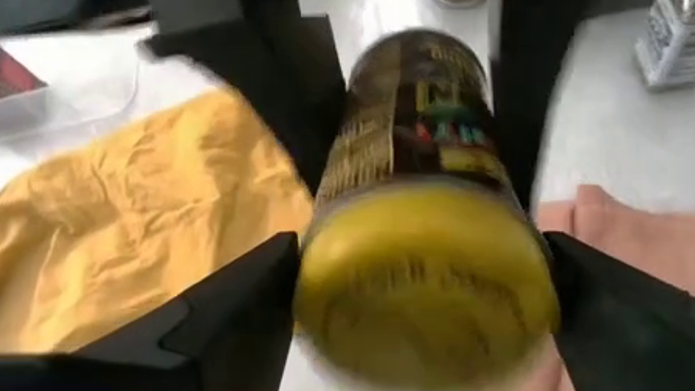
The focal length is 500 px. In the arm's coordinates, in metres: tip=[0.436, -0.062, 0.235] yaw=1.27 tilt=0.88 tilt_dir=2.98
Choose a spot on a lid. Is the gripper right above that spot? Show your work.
Lid: at (421, 281)
Going straight down, the gripper lands at: (425, 258)
Offset right in the image ≈ 0.001 m
Offset up in the image ≈ -0.012 m
Image right, in the arm's axes = (cos(yaw), sin(yaw)) = (cos(1.27), sin(1.27)) = (0.296, 0.955)
Image up, in the arm's axes = (-sin(yaw), cos(yaw)) = (-0.955, 0.296)
Move = offset right * image right + offset up * image up = 0.001 * (0.296, 0.955) + (-0.012) * (-0.955, 0.296) = (0.012, -0.003) m
Target = tip + move = (0.436, -0.062) + (0.012, -0.003) = (0.448, -0.065) m
Distance to move = sqrt(0.012^2 + (-0.003)^2) = 0.012 m
Lined up (within 0.02 m)? 0.012 < 0.02, so yes
